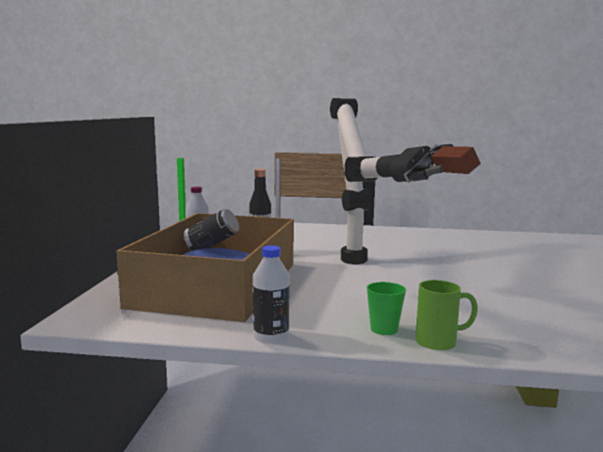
<question>Using depth, how far is the mug at (441, 314) from the cup at (385, 306)? Round it.</question>
<answer>The straight-line distance between the mug at (441, 314) and the cup at (385, 306) is 0.1 m.</answer>
<question>Tell me the distance from the viewpoint to point (143, 250). Round it.</question>
<answer>The distance from the camera to point (143, 250) is 1.1 m.</answer>
<question>Compare the depth of the can at (211, 231) and the cup at (385, 306). Which is farther?</question>
<answer>For the can at (211, 231) versus the cup at (385, 306), the deeper object is the can.</answer>
<question>I'd like the distance from the camera to the mug at (441, 314). Round it.</question>
<answer>The mug at (441, 314) is at a depth of 0.9 m.</answer>
<question>How far is the bottle at (270, 298) from where the picture was taken? Round it.</question>
<answer>In this image, the depth of the bottle at (270, 298) is roughly 0.9 m.</answer>
<question>Quick one: point (324, 195) or point (437, 446), which is farther out from the camera?</question>
<answer>Out of point (437, 446) and point (324, 195), the one further from the camera is point (324, 195).</answer>
